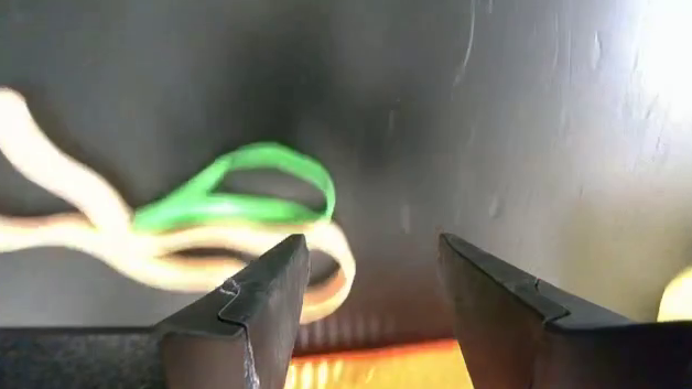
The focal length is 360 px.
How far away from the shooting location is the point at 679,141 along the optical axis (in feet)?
0.528

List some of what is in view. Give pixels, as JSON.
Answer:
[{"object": "green rubber band", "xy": [239, 188]}]

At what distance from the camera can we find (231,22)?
0.395ft

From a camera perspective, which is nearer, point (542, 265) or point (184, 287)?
point (184, 287)

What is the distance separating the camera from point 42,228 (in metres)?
0.133

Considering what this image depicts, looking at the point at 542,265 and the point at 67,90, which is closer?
the point at 67,90

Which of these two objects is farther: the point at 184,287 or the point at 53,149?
the point at 184,287

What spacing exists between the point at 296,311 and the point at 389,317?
0.306ft

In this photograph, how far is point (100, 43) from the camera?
0.385 ft

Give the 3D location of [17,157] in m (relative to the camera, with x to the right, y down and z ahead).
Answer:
(-0.115, -0.013, 0.123)

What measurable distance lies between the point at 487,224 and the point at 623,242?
7.6 cm

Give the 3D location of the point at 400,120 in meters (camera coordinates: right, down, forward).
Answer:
(0.021, -0.029, 0.140)

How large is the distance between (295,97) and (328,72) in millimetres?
15

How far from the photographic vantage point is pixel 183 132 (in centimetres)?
13.1

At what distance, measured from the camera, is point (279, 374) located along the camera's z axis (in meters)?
0.077

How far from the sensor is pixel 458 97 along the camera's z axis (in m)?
0.140

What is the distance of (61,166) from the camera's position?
0.125 m

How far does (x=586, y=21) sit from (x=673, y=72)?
0.160ft
